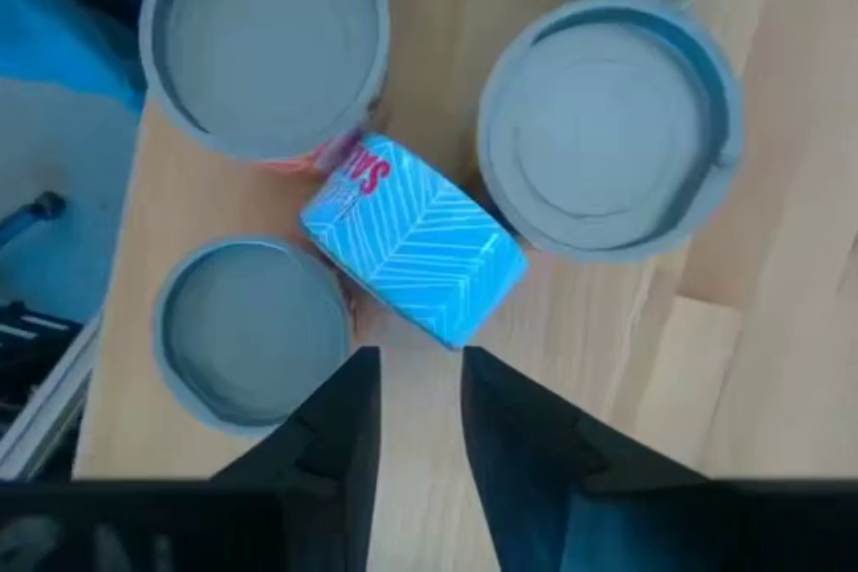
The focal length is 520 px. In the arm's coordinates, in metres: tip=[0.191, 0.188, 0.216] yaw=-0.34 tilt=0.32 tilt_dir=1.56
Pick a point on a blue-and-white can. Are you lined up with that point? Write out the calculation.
Blue-and-white can: at (417, 243)
Where the gripper would land: (428, 349)
Error right in the picture ≈ -0.002 m
Error up in the picture ≈ 0.028 m
Picture right, in the arm's axes = (cos(yaw), sin(yaw)) = (cos(-0.34), sin(-0.34)) = (0.943, -0.333)
Picture up, in the arm's axes = (-sin(yaw), cos(yaw)) = (0.333, 0.943)
Move = error right · picture right + error up · picture up = -0.002 · (0.943, -0.333) + 0.028 · (0.333, 0.943) = (0.007, 0.027) m
Goal = tip + move = (0.191, 0.188) + (0.007, 0.027) = (0.198, 0.215) m
Length of the move = √(0.007² + 0.027²) = 0.028 m
Lined up (within 0.02 m)? 0.028 ≥ 0.02, so no
